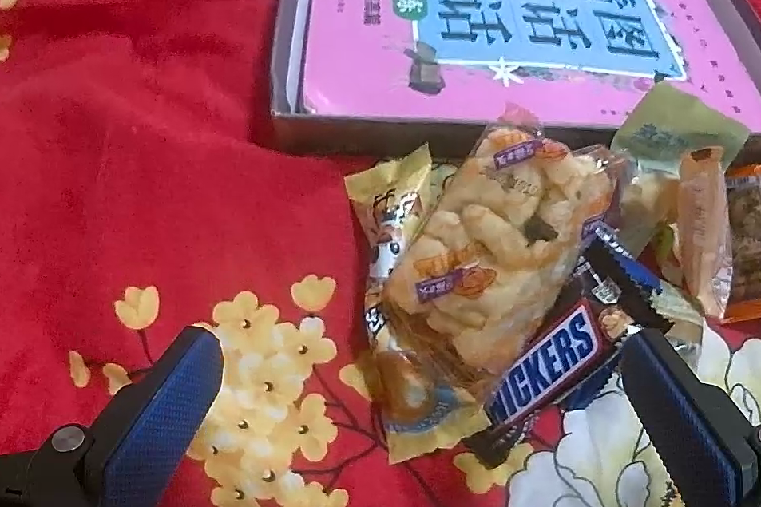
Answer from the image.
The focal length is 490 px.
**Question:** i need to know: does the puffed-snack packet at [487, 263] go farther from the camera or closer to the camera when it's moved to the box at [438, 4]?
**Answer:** Farther

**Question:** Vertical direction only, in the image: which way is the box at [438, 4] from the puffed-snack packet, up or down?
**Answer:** Up

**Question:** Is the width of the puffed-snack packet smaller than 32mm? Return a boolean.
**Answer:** False

